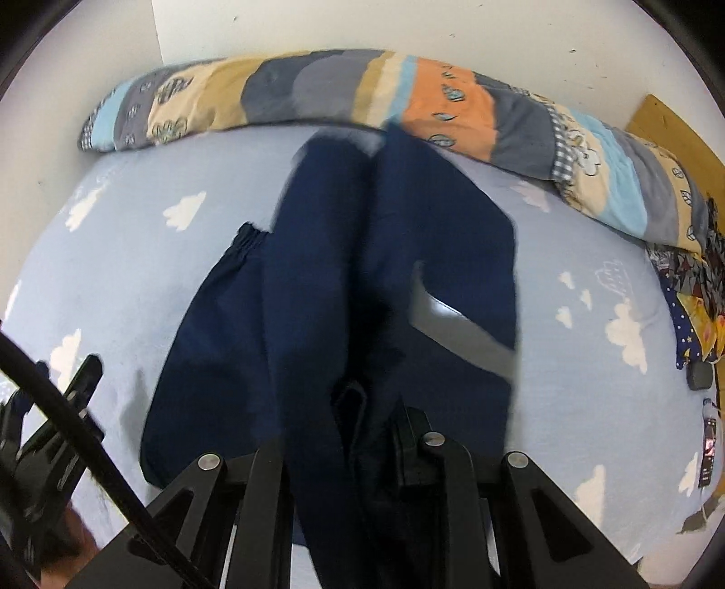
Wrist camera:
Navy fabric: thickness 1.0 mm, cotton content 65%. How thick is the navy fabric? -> 1.0 mm
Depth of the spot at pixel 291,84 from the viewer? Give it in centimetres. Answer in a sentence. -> The camera sees the spot at pixel 291,84 at a depth of 37.5 centimetres.
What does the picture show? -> A black gripper holds up dark navy fabric with a grey stripe over a bed, with a multicoloured patchwork roll along the far edge.
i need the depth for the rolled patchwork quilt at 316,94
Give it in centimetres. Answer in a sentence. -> Measured from the camera, the rolled patchwork quilt at 316,94 is 38.6 centimetres away.
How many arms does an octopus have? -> An octopus has eight arms.
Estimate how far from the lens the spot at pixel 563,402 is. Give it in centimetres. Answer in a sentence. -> In camera coordinates, the spot at pixel 563,402 has a depth of 24.6 centimetres.
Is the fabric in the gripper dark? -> Yes, the fabric in the gripper is dark navy blue.
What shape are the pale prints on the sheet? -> Cloud shapes
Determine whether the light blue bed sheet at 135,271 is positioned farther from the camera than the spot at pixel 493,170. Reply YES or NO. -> NO
